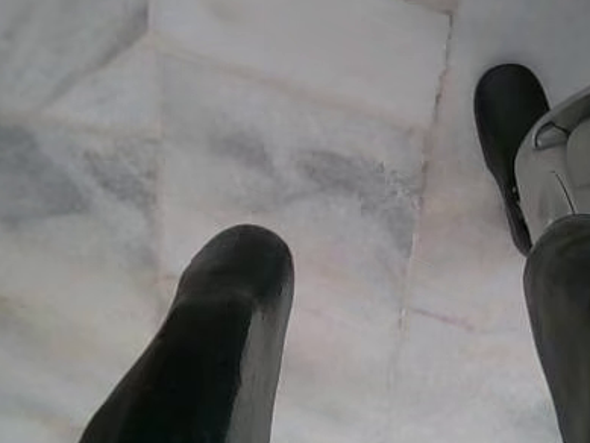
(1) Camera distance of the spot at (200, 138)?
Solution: 61.6 centimeters
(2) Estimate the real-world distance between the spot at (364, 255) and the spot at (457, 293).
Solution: 10.0 centimeters
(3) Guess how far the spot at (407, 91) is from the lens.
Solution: 56.2 centimeters
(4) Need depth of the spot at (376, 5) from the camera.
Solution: 55.0 centimeters
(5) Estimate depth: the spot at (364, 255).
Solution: 60.7 centimeters
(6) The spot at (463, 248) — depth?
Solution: 58.2 centimeters
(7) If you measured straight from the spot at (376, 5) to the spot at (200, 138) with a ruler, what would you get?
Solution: 21.2 centimeters
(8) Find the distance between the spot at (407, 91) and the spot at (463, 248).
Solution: 16.0 centimeters
